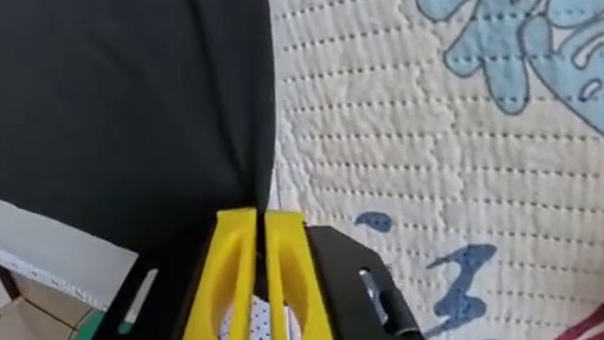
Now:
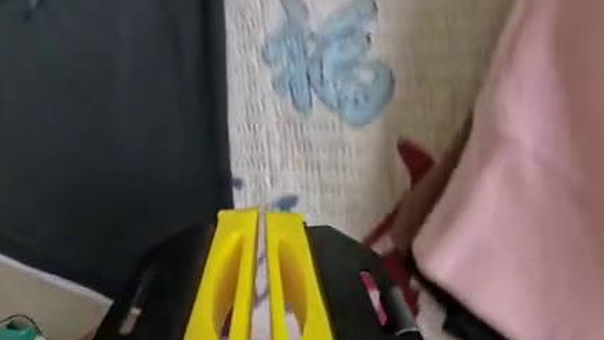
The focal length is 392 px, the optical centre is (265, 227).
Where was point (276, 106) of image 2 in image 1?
[453, 99]
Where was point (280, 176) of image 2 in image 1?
[462, 211]
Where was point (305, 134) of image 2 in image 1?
[512, 148]
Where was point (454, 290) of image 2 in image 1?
out of view
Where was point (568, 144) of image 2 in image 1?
out of view
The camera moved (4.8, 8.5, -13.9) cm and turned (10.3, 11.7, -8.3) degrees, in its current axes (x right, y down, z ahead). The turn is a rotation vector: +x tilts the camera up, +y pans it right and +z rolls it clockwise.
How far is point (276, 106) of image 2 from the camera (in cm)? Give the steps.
Same point in image 1: (453, 99)
Lens distortion: too large to triangulate
Depth: about 32.2 cm
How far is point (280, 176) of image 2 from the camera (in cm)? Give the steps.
Same point in image 1: (462, 211)
Lens distortion: too large to triangulate
Depth: about 33.9 cm
